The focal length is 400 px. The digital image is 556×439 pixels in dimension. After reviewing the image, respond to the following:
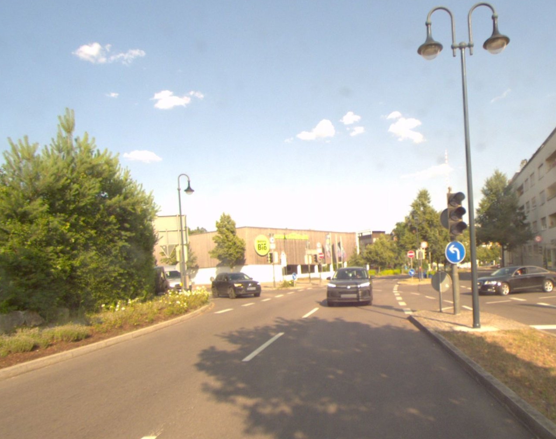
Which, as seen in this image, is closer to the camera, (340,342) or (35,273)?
(340,342)

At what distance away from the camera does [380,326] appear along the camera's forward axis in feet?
33.4

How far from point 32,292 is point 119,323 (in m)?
3.50

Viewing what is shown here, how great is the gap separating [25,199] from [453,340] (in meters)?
12.7

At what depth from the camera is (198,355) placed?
825cm

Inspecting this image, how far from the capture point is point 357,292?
15.7 meters

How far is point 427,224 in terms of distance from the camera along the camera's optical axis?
162 ft

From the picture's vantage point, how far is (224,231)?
2230 inches

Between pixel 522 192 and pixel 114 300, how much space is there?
51.1 meters

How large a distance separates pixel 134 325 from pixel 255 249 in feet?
159

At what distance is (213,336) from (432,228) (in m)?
43.8

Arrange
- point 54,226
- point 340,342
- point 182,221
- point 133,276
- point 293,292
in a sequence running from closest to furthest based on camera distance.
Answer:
point 340,342
point 54,226
point 133,276
point 182,221
point 293,292

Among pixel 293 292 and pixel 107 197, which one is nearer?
pixel 107 197

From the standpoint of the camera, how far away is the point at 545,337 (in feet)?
24.0

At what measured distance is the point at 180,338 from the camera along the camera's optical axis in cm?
1053

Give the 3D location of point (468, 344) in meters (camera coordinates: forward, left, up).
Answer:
(6.70, -3.58, -2.32)

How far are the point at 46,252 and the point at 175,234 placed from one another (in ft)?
41.4

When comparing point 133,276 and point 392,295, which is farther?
point 392,295

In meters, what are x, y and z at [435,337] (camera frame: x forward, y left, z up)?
(7.62, -3.30, -2.44)

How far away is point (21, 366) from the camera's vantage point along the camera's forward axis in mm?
7517

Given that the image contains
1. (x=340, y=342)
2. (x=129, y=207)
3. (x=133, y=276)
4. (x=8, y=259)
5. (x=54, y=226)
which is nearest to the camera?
(x=340, y=342)

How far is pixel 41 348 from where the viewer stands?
8231mm

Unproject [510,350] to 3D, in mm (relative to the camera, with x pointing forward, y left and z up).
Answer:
(6108, -4086, -2274)
